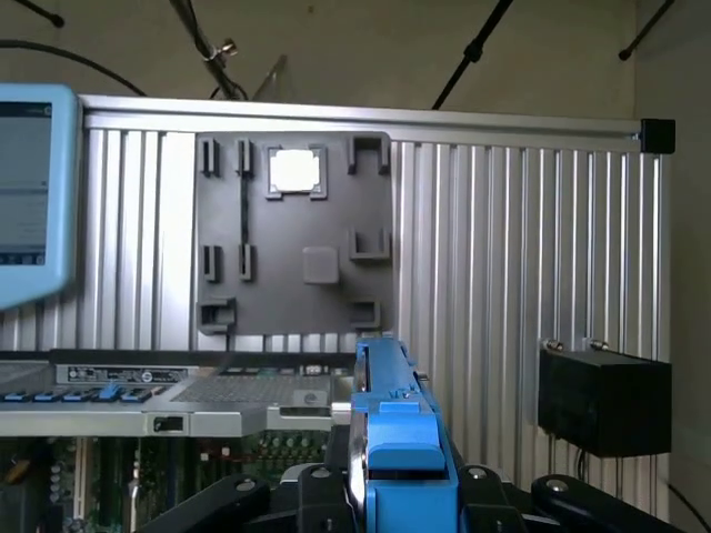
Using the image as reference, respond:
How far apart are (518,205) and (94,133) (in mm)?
466

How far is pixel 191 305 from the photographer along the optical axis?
46.2 cm

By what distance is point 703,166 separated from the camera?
1088mm

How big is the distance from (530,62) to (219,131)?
1245 mm

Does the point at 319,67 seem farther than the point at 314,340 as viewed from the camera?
Yes

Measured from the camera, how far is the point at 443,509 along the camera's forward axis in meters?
0.101

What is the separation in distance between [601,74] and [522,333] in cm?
127.3

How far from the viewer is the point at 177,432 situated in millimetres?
297

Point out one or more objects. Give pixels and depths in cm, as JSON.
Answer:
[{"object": "disk", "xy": [398, 426], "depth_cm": 11.1}]

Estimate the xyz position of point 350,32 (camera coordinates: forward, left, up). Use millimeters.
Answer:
(1325, 13, 730)

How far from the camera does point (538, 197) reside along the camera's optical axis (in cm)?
49.3

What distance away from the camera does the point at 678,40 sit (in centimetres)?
120.6

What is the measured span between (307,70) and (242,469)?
1.184 metres

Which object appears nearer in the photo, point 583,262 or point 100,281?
point 100,281

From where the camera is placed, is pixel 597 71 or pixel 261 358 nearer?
pixel 261 358

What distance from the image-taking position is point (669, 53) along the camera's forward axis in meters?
1.235

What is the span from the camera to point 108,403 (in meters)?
0.310

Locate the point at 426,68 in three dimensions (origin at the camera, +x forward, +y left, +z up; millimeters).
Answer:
(1337, -219, 626)
